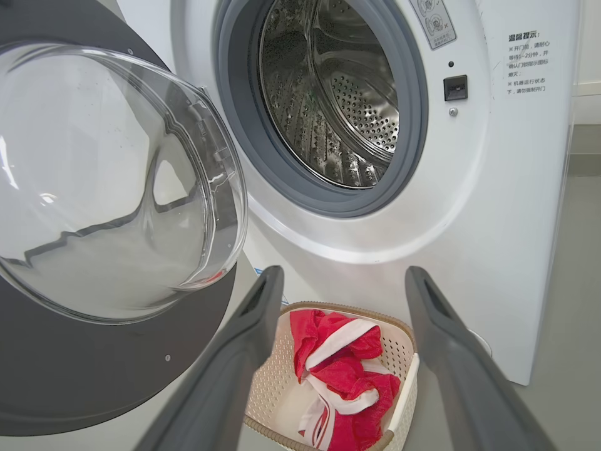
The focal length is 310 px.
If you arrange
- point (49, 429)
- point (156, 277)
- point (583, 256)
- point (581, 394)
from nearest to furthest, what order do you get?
point (49, 429), point (156, 277), point (581, 394), point (583, 256)

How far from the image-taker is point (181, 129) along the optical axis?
36.9 cm

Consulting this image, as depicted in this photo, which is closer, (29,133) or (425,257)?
(29,133)

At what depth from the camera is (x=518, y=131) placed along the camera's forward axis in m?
0.26

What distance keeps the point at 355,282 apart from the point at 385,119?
38.0cm

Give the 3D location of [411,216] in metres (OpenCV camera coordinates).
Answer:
(0.154, -0.012, 0.410)

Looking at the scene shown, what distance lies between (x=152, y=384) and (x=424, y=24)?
0.47m

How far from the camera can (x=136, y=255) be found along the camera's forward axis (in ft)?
1.06

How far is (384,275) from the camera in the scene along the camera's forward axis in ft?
1.60

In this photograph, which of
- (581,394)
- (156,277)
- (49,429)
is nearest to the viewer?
(49,429)

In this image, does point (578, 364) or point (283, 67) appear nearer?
point (578, 364)

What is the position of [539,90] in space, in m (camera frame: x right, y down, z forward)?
(0.200, -0.114, 0.232)

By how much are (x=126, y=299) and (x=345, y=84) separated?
23.67 inches

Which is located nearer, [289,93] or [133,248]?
[133,248]

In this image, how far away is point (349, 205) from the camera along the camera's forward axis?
472 millimetres

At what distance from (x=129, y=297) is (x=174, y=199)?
0.11m

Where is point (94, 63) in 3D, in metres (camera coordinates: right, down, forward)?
(-0.195, -0.154, 0.304)

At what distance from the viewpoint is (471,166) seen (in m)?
0.31

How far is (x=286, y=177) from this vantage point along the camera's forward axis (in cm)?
54.8

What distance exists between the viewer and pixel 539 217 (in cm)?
28.6

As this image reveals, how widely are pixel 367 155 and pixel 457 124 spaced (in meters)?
0.42

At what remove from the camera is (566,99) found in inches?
8.82

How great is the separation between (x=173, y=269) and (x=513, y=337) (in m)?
0.45
